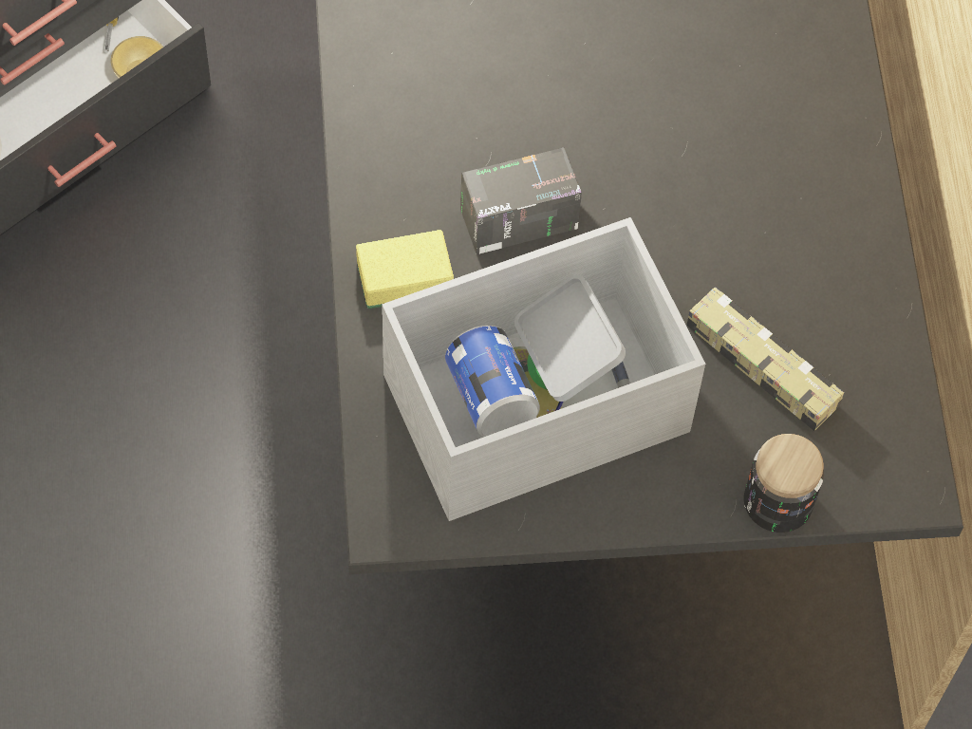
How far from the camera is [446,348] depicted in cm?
288.1

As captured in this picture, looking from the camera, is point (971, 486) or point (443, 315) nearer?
point (443, 315)

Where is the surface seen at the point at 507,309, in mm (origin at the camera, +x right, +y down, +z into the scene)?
(24, -63, 2858)

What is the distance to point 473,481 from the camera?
2.741 meters

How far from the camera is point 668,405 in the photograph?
2.778m

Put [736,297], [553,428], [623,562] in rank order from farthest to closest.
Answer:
1. [623,562]
2. [736,297]
3. [553,428]

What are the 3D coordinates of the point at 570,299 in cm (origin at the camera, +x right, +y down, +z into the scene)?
(9.5, -7.3, 280.5)

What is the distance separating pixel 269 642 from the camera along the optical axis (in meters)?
3.497

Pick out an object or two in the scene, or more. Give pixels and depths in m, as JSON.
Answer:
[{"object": "box", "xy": [520, 200], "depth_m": 2.909}, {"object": "jar", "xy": [784, 483], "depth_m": 2.725}]

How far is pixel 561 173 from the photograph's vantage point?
292.8cm

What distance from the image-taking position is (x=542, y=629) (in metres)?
3.516

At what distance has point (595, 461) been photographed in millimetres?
2833

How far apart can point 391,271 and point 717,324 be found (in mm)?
384

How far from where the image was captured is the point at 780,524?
2788mm

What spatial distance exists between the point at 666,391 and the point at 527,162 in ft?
1.187

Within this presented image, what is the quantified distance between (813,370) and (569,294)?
0.988ft

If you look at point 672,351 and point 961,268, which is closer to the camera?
point 672,351

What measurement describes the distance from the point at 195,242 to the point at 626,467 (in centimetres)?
116.0
